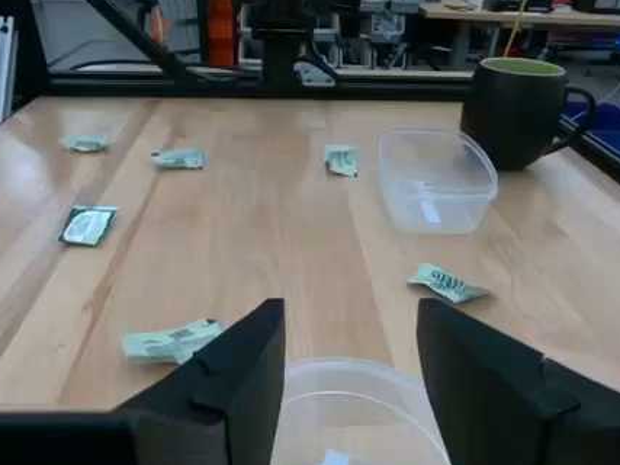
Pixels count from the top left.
The spot at column 240, row 105 is how far from the camera? No need to be exact. Reply in plain English. -> Depth: 67cm.
Camera-to-spot at column 311, row 114 range? No need to be exact. Reply in plain English. -> 65cm or so.
What's the camera's distance to the spot at column 32, row 382? No need to be exact. Reply in plain English. -> Around 26cm.
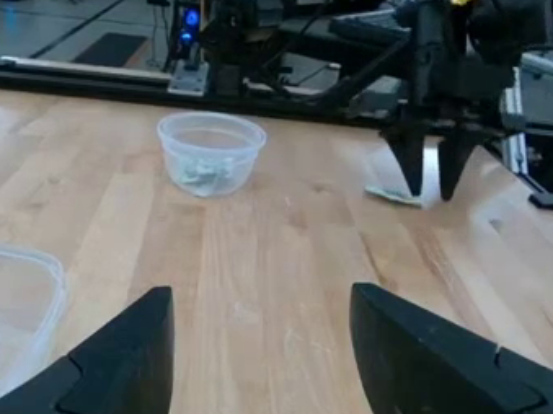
The spot at column 452, row 395 is how far from the camera? No need to be exact. Reply in plain English. -> Depth: 7cm.
Camera-to-spot at column 521, row 263 range? No need to be exact. Reply in plain English. -> 49cm or so.
What's the camera's distance to the spot at column 124, row 7? No need to be exact. Reply in plain English. -> Around 445cm.
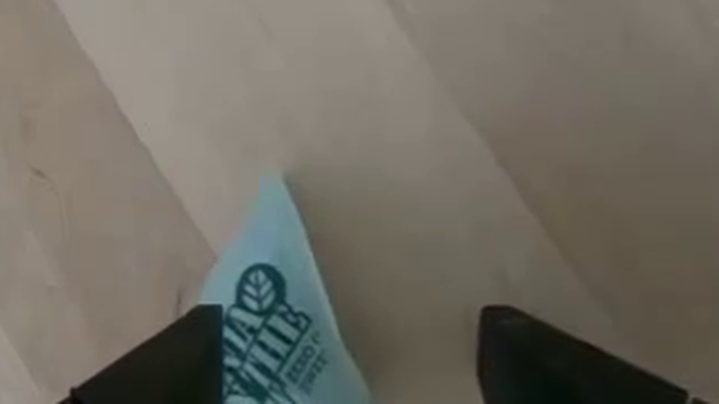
The spot at column 686, row 28 is how far from the camera? No need to be exact. Reply in plain English. -> Depth: 10cm.
Camera-to-spot at column 289, row 348 range? No need to be exact. Reply in plain English. -> 11cm or so.
What's the camera's distance to the spot at column 377, row 44? No need to be exact. Reply in plain English. -> Around 11cm.
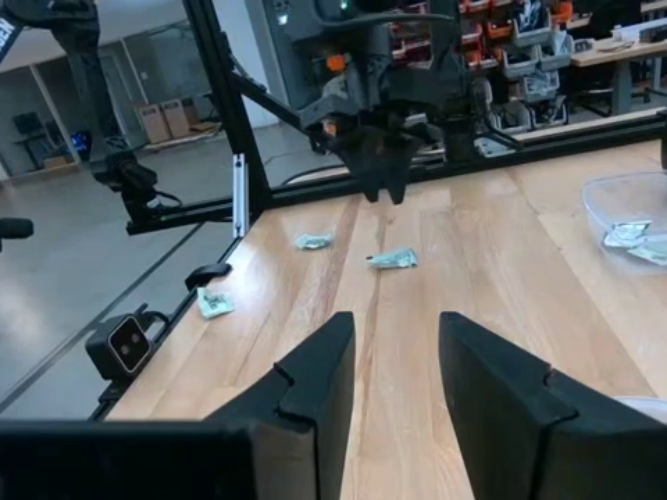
The spot at column 357, row 245 is how far from the camera? No need to be exact. Reply in plain English. -> Depth: 58cm.
Camera-to-spot at column 280, row 243 range? No need to be exact. Reply in plain English. -> 65cm or so.
What's the camera's distance to the spot at column 443, row 435? No need to be exact. Reply in plain English. -> Around 29cm.
